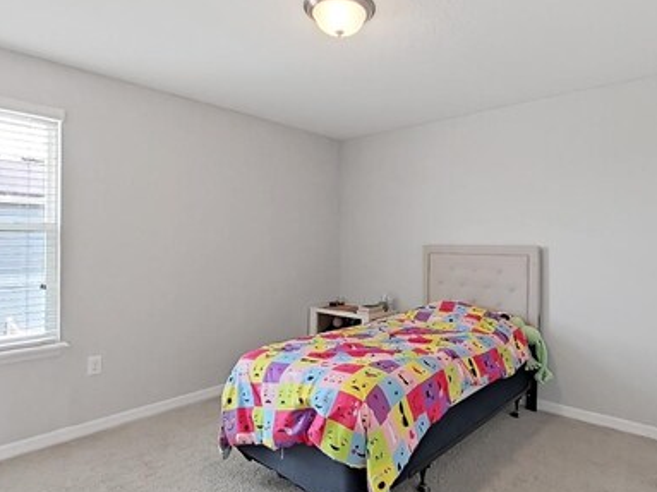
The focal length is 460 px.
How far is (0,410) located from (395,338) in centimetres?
233

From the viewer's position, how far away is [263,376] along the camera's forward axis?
241 centimetres

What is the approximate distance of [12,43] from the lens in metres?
2.76

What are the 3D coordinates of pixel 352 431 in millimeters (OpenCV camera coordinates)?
(113, 777, 1959)

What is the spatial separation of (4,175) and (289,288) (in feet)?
7.67

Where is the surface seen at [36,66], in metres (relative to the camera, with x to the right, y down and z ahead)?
(-1.74, -1.09, 2.96)

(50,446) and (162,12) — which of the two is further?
(50,446)

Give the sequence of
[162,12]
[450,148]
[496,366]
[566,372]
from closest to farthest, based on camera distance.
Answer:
[162,12]
[496,366]
[566,372]
[450,148]

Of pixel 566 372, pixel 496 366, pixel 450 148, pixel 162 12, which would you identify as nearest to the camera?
pixel 162 12

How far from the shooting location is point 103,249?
3.27 m

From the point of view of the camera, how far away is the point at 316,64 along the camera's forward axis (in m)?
2.92

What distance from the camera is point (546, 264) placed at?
11.1 ft

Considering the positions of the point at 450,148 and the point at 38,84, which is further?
the point at 450,148

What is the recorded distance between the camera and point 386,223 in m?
4.48

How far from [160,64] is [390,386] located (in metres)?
2.39

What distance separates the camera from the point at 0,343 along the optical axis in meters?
2.88

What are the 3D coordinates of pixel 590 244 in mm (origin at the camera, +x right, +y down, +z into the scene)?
(1885, -13, 3156)

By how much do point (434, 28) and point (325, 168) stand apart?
2503 millimetres

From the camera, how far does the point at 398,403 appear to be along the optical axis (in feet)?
6.88

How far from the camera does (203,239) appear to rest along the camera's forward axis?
12.5ft

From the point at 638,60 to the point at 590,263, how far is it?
1.35 meters

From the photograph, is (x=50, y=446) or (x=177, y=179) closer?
(x=50, y=446)

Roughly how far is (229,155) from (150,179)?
28.4 inches
